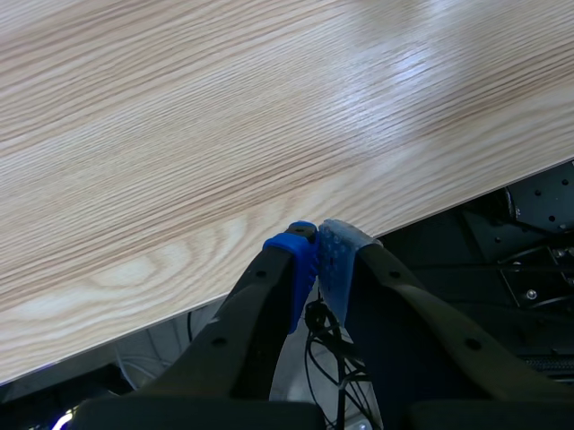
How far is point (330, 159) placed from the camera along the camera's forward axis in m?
0.181

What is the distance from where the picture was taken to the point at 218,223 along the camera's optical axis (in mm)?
182

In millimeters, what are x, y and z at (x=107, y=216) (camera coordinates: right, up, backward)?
(-100, 3, -191)

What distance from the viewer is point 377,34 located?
0.189 metres

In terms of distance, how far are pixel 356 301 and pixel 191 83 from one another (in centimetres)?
15.9

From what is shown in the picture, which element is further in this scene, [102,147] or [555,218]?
[555,218]

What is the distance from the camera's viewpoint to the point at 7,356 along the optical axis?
184 mm

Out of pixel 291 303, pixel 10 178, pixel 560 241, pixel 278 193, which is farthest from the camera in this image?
pixel 560 241

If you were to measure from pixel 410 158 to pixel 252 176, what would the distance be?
81 mm

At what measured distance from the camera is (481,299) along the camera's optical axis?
36.0 centimetres

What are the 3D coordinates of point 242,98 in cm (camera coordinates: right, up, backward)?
(-2.6, 6.8, -19.2)

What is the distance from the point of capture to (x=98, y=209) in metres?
0.192

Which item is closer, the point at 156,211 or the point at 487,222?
the point at 156,211

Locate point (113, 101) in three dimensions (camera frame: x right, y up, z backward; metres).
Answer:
(-0.103, 0.070, -0.203)

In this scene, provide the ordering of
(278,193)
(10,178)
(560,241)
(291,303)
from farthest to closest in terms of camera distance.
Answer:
1. (560,241)
2. (10,178)
3. (278,193)
4. (291,303)

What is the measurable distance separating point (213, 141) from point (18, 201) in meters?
0.118

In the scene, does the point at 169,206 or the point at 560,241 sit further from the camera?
the point at 560,241

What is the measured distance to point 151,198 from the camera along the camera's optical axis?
18.9 centimetres

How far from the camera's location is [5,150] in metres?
0.207

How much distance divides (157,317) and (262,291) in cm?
11.7

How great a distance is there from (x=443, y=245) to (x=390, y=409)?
1.054 feet

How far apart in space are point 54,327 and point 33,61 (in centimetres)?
16.2

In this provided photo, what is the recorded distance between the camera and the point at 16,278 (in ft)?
0.628
